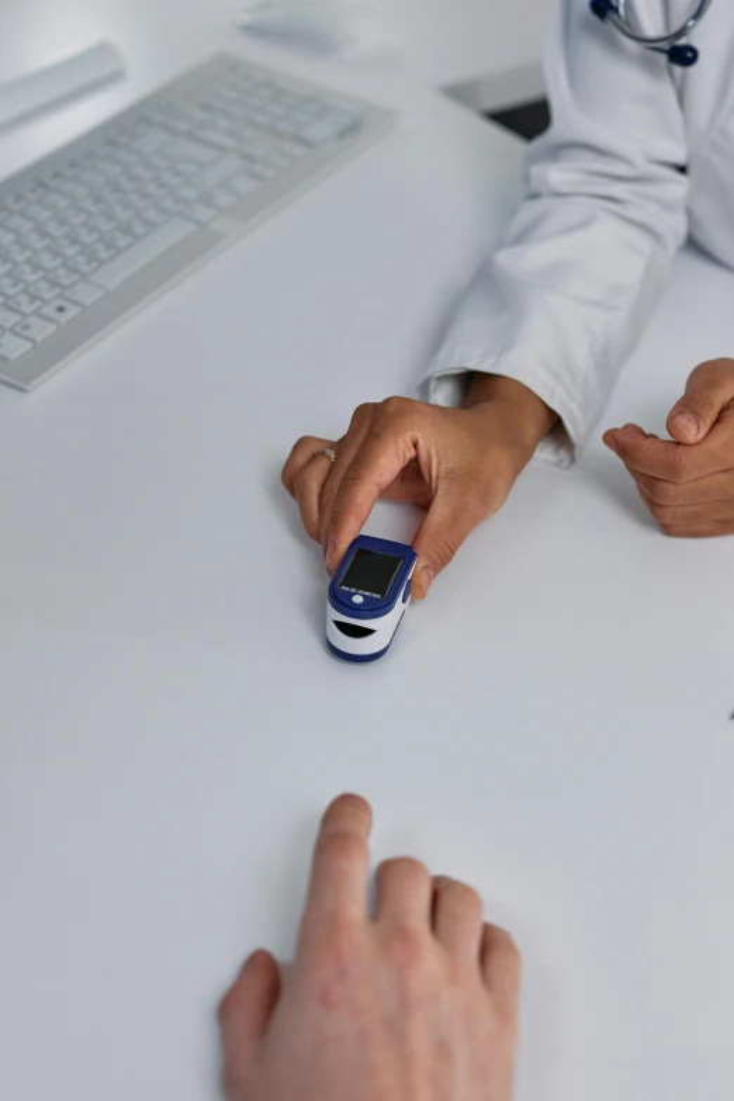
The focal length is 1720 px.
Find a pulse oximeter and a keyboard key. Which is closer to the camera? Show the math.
Pulse oximeter: at (369, 598), depth ≈ 78.5 cm
Keyboard key: at (144, 253), depth ≈ 99.1 cm
Compare the depths: 78.5 < 99.1
Closer: pulse oximeter
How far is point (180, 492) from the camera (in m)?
0.869
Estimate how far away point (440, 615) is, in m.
0.822
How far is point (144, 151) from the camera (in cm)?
107.4
